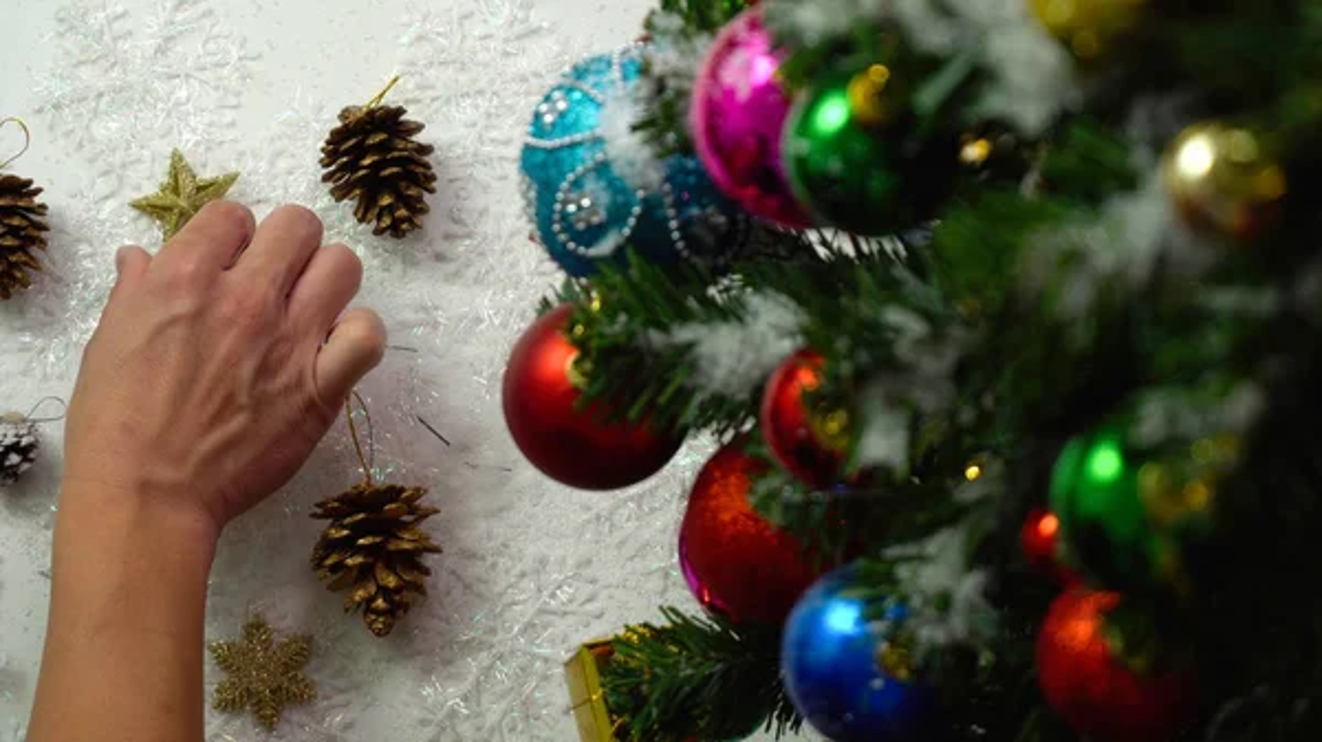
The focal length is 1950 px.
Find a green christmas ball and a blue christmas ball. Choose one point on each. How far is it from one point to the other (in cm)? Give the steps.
Green christmas ball: at (864, 155), depth ≈ 54.4 cm
Blue christmas ball: at (618, 179), depth ≈ 63.8 cm
Difference across the image ≈ 7.1 cm
Depth difference = 63.8 − 54.4 = 9.4 cm
Distance = √(difference across the image² + depth difference²) = √(7.1² + 9.4²) = 11.8 cm
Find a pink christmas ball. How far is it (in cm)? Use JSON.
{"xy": [745, 122], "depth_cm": 57.6}
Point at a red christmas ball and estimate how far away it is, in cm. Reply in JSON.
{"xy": [567, 423], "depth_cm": 63.8}
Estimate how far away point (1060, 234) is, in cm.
48.4
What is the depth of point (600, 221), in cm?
64.2
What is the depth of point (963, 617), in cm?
59.0
